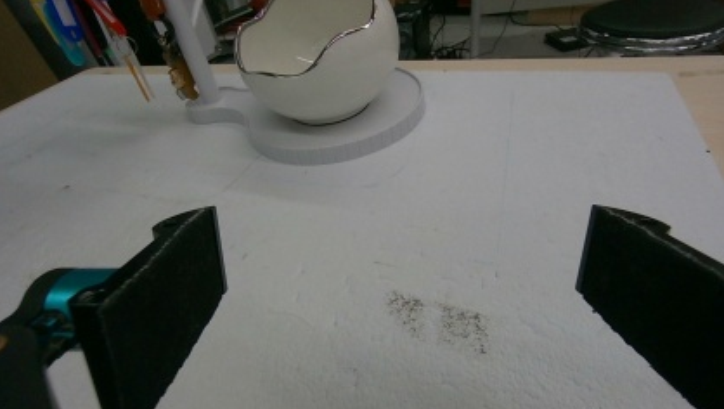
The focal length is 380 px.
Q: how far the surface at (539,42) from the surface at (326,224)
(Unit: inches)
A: Best guess: 87.3 in.
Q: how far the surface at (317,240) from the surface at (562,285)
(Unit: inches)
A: Best guess: 5.5 in.
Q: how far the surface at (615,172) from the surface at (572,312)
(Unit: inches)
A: Best guess: 4.7 in.
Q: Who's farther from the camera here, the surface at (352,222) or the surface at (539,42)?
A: the surface at (539,42)
